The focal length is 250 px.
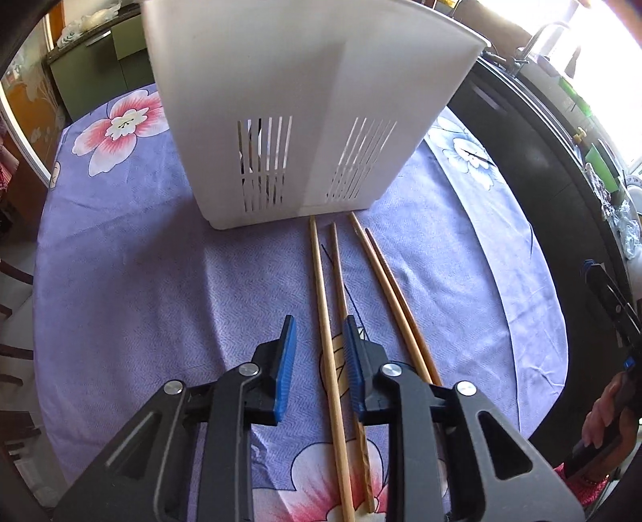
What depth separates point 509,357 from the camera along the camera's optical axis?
0.174m

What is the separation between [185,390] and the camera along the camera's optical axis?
6.5 cm

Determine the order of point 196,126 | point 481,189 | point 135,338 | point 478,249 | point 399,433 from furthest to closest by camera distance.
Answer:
point 481,189, point 478,249, point 135,338, point 196,126, point 399,433

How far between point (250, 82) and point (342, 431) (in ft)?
0.616

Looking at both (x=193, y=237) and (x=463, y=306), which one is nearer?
(x=193, y=237)

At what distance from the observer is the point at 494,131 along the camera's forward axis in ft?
1.552

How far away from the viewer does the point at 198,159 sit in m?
0.098

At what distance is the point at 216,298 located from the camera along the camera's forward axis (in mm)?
150

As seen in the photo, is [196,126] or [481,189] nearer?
[196,126]

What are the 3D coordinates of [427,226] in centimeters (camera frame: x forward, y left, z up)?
(20.6, -9.7, 3.3)

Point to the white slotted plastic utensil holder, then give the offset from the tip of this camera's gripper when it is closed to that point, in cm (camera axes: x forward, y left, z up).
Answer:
(305, 121), offset (-3.6, 0.6, 9.6)

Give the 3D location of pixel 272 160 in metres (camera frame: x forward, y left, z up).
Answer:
(0.115, 0.023, 0.051)

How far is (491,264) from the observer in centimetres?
20.8

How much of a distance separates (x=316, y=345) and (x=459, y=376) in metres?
0.122

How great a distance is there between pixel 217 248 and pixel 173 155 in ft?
0.372

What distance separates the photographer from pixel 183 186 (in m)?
0.176

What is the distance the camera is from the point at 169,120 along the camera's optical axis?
0.075 meters

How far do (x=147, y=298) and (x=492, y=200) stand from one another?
369 mm
